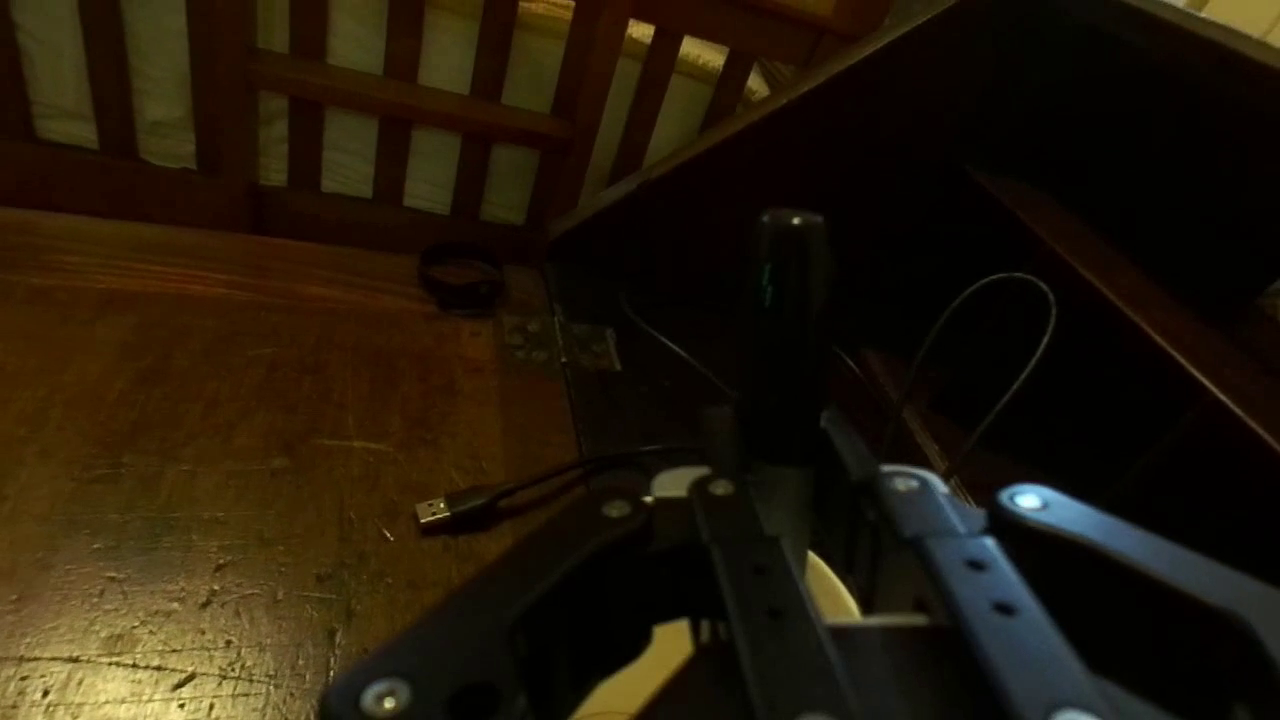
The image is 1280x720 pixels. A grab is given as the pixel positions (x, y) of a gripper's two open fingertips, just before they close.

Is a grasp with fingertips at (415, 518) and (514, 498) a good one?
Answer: No

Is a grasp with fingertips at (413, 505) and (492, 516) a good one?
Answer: No

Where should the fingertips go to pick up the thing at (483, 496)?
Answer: [[495, 472], [525, 524]]

